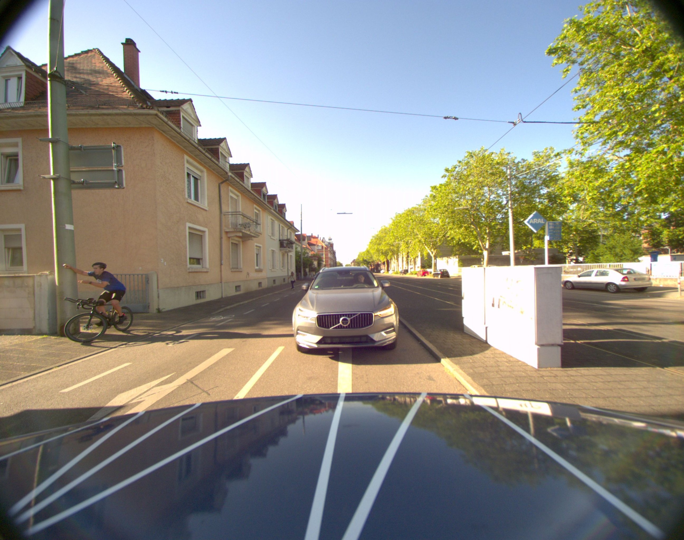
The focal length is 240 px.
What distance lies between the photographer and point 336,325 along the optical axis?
3.77 meters

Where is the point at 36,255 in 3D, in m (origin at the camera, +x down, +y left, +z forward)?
(-0.64, 11.82, 9.25)

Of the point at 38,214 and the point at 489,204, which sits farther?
the point at 489,204

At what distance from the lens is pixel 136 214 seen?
920cm

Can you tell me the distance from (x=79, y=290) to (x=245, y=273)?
11.7 meters

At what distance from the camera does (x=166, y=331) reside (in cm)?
733

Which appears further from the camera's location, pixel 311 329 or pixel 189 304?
pixel 189 304

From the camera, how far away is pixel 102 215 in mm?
9215

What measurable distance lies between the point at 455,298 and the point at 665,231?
4820cm

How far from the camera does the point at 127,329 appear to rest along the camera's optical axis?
22.0ft

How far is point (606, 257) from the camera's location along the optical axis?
878 inches

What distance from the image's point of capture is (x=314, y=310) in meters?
4.13

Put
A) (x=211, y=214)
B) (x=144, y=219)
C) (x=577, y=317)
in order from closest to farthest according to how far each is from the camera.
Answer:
(x=577, y=317) → (x=144, y=219) → (x=211, y=214)

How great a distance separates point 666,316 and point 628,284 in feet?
29.8

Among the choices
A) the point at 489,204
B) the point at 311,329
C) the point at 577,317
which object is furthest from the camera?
the point at 489,204

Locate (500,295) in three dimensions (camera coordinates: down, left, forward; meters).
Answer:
(0.38, -2.57, 3.93)

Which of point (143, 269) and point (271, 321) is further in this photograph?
point (143, 269)

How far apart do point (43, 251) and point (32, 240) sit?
0.59 meters

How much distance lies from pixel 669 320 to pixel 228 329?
1229 cm

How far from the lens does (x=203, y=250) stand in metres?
12.5

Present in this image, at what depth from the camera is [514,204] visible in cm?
3035

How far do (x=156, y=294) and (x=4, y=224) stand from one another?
645 cm

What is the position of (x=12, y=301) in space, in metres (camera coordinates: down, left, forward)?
(0.69, 8.00, 5.80)
